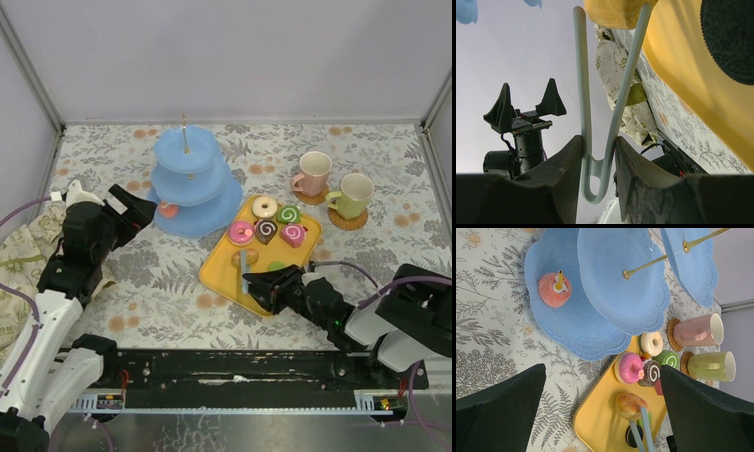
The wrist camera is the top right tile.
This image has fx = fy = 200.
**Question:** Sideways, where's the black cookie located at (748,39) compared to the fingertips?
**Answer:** 5.5 cm to the right

